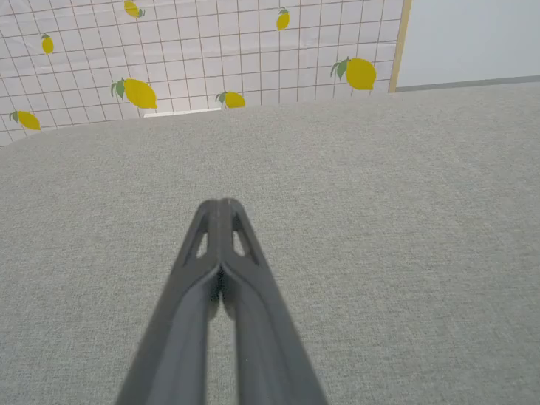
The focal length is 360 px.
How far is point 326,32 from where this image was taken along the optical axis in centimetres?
86.9

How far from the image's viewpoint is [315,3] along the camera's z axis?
824 mm

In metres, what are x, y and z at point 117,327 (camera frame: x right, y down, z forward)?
(-0.095, 0.079, 0.216)

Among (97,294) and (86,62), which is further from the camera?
(86,62)

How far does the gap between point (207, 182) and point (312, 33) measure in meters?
0.685

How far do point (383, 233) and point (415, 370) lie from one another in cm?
9.4

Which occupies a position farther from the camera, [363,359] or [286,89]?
[286,89]

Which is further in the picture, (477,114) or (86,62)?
(86,62)

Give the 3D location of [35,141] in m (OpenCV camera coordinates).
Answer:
(-0.305, -0.080, 0.421)

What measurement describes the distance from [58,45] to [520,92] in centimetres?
89.6

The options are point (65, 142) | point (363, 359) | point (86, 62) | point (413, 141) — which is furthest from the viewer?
point (86, 62)

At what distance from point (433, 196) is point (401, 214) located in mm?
37

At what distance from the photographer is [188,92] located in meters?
0.906

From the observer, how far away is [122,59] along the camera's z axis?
0.824 metres

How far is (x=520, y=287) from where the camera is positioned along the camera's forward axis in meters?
0.243

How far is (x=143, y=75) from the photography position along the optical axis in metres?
0.858

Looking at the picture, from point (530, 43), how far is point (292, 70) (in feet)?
2.468

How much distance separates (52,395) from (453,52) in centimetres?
127.1

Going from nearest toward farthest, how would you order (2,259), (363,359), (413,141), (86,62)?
(363,359)
(2,259)
(413,141)
(86,62)

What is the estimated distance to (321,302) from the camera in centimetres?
23.1

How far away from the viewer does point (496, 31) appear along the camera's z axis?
3.630 ft

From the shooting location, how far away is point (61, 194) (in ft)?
1.037

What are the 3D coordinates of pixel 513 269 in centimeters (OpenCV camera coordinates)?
(15.1, 4.2, 25.2)
